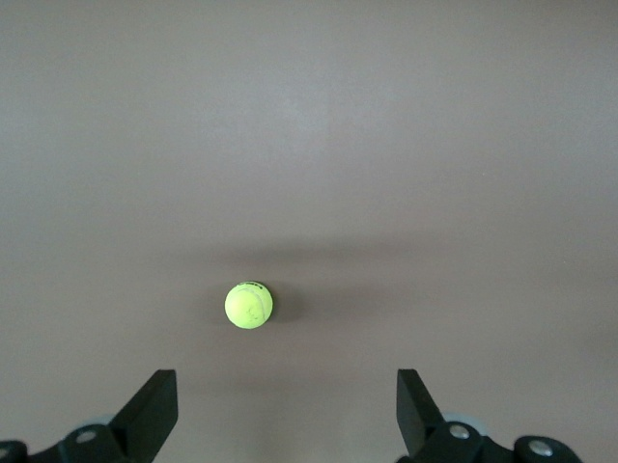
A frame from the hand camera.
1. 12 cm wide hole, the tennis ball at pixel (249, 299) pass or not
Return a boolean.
True
